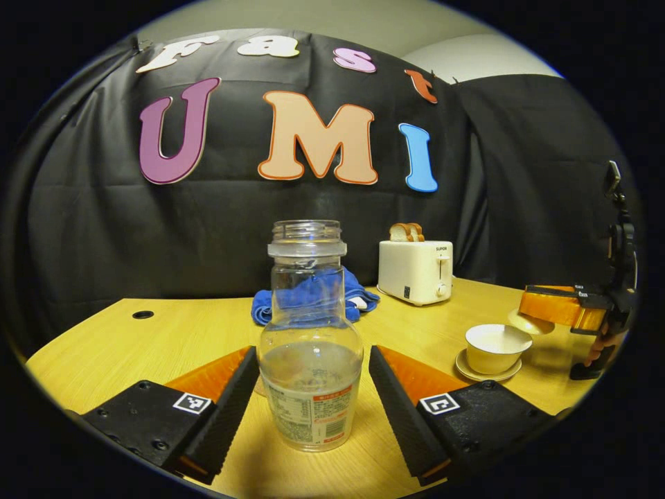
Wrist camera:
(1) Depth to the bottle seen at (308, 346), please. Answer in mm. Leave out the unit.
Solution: 96
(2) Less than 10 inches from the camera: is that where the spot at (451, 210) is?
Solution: nope
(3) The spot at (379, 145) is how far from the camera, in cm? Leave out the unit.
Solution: 58.6
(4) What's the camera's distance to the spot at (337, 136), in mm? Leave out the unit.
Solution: 519
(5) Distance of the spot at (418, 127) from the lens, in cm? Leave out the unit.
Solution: 63.9
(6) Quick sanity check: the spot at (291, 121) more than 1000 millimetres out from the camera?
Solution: nope
